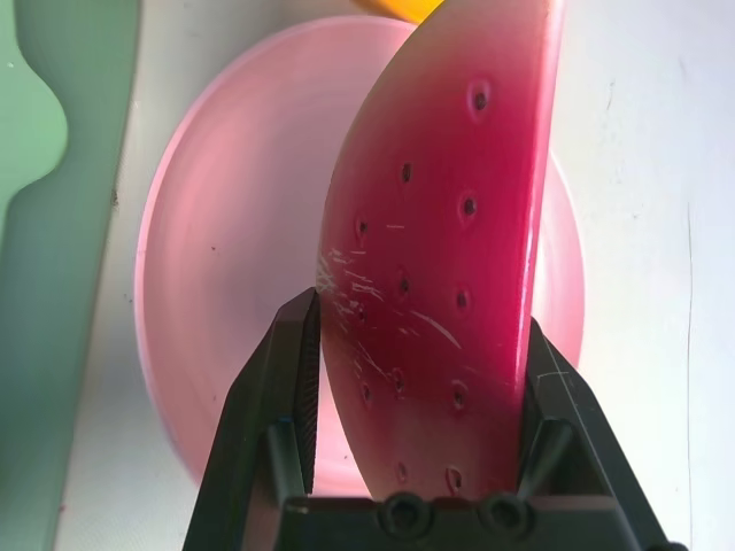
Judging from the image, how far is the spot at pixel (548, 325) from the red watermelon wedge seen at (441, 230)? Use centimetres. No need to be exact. It's about 16 cm.
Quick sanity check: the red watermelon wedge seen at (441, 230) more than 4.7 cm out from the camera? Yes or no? yes
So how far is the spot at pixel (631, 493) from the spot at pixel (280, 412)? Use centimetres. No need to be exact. approx 6 cm
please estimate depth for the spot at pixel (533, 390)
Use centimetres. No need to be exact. Looks like 8 cm.
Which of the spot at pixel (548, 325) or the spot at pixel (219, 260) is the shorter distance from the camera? The spot at pixel (219, 260), I think.
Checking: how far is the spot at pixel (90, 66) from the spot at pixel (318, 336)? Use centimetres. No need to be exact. My estimate is 11 cm.
